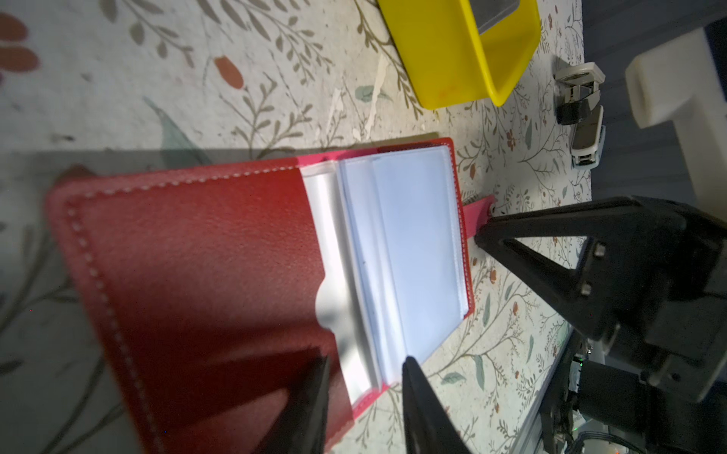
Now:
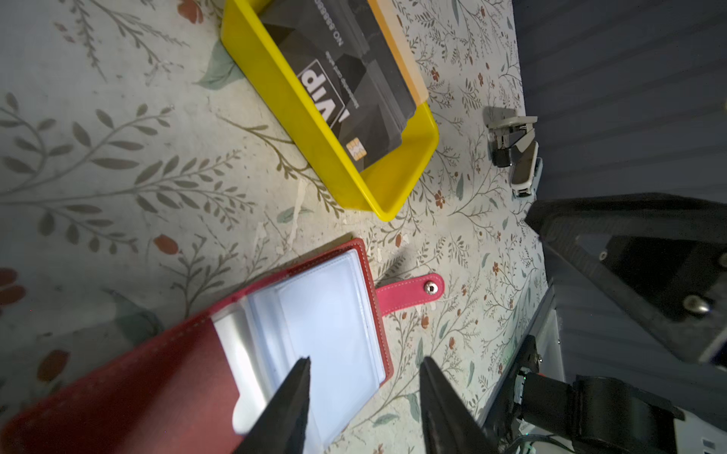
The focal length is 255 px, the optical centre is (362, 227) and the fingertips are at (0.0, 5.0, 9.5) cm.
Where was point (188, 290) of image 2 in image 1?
[253, 144]
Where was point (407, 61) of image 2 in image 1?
out of view
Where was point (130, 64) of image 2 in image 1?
out of view
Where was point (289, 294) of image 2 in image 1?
[384, 169]
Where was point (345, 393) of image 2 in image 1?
[431, 315]
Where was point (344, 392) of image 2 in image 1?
[431, 315]
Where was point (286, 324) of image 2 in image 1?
[380, 208]
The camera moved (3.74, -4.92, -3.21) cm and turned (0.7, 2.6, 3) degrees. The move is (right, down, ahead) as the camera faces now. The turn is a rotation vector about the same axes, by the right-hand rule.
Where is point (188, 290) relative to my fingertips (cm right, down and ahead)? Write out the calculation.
Same point in image 1: (253, 144)
Lens distortion: small
Without the rotation = (253, 144) rotated by (-0.7, -2.6, -3) degrees = (235, 152)
Parallax in y = 152 - 290 = -138 px
Pixels from centre = 152 - 227 = -75 px
Depth = (focal length * move down - pixels from centre * move ahead) / parallax = (255 * (-4.92) - (-75) * (-3.21)) / (-138) = (-1254.6 - 240.75) / (-138) = -1495.35 / (-138) = 10.8 cm
Right of the camera ~ -7.4 cm
Down from the camera ~ 2.5 cm
From the fingertips = (right, down, depth) - fingertips = (-7.4, 2.5, 10.8) - (0.0, 5.0, 9.5) = (-7.4, -2.5, 1.3) cm
Between the fingers? no
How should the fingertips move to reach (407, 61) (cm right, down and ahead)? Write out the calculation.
Same point in image 1: out of view, so can't triangulate
Depth by eye ~ 15.8 cm
Right of the camera ~ 2.8 cm
Down from the camera ~ -9.6 cm
From the fingertips = (right, down, depth) - fingertips = (2.8, -9.6, 15.8) - (0.0, 5.0, 9.5) = (2.8, -14.6, 6.3) cm
Between the fingers? no
